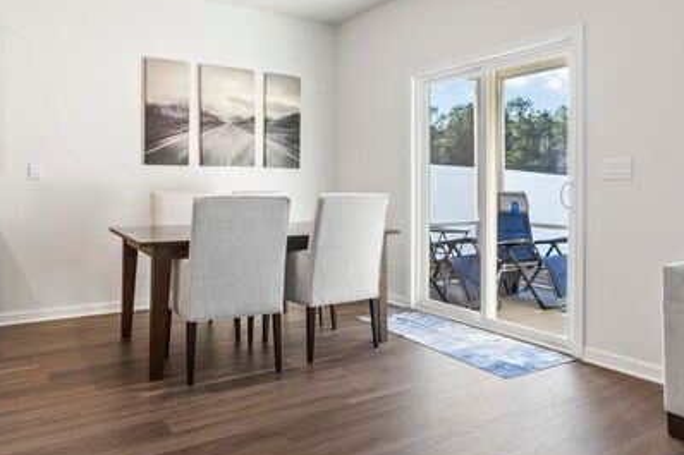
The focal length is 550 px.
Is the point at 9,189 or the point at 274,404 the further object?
the point at 9,189

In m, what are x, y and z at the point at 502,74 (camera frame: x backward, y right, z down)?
(-3.89, 1.14, -1.10)

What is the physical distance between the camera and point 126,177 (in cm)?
435

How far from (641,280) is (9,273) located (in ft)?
13.6

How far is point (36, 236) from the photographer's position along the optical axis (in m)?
4.00

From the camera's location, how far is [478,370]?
124 inches

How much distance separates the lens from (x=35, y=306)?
4.03 meters

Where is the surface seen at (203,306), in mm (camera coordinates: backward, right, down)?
(-2854, -726, 405)

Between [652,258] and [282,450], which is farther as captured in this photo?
[652,258]

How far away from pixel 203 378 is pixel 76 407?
638 millimetres

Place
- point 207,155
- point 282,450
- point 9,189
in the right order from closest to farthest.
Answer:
1. point 282,450
2. point 9,189
3. point 207,155

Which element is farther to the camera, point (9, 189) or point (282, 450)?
point (9, 189)

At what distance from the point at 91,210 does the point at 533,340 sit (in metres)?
3.37

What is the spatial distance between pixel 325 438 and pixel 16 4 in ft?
12.2

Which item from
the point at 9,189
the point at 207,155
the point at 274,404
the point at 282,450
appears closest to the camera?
the point at 282,450

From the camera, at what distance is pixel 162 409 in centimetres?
254

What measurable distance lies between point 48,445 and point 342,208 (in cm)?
185

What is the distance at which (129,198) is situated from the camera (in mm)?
4382

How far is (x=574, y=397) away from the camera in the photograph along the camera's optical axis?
2.79 meters

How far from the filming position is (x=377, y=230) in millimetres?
3471

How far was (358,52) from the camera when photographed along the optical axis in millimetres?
5126

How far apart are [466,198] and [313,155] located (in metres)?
1.78

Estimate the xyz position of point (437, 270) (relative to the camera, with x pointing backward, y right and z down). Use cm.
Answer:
(-459, 77, 34)
